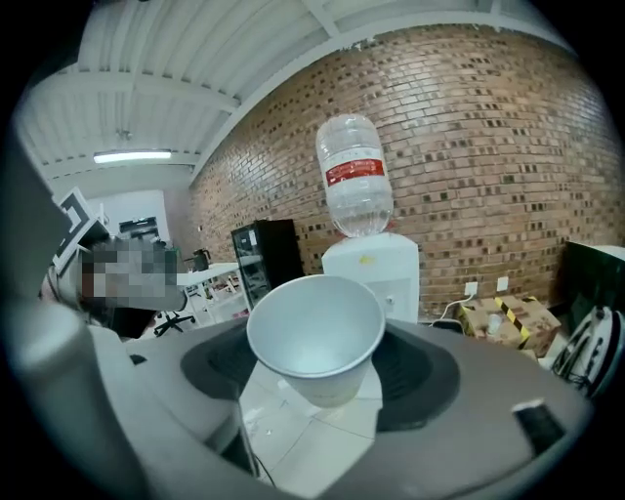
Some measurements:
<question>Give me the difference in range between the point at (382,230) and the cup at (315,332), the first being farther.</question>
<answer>About 38.5 centimetres.</answer>
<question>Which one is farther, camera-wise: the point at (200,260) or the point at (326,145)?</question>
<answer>The point at (200,260).</answer>
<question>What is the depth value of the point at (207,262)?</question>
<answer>About 127.4 centimetres.</answer>
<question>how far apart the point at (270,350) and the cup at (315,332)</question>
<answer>About 3.6 centimetres.</answer>
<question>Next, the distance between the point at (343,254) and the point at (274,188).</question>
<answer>About 107.6 centimetres.</answer>
